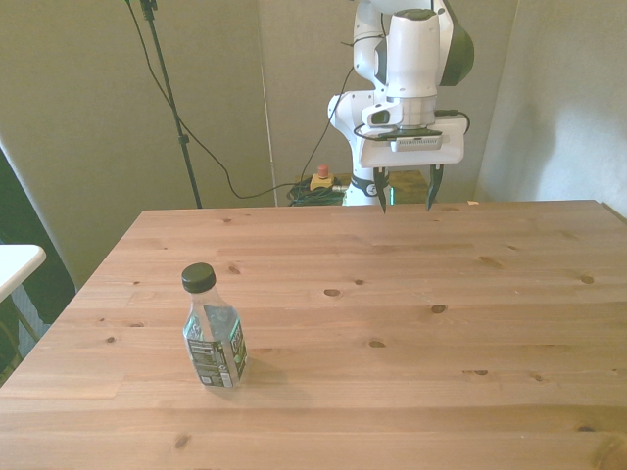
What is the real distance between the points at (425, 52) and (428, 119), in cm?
10.6
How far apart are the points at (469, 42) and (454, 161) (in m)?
0.209
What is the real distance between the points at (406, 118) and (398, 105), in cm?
2.6
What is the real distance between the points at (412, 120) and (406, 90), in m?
0.050
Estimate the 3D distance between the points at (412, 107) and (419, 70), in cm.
5.6
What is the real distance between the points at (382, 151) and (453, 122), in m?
0.130
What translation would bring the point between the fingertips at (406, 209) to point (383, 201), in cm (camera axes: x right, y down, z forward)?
-4.8, -1.4, -1.8
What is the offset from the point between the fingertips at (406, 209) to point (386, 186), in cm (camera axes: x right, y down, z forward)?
-4.5, -4.1, -3.2
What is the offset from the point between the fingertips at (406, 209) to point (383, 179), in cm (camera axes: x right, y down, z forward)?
-5.2, -5.3, -3.8
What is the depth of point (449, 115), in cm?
67.9
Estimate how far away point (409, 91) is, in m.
0.629
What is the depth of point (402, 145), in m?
0.691
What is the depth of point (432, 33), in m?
0.594
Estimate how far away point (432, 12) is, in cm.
59.8
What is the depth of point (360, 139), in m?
0.683
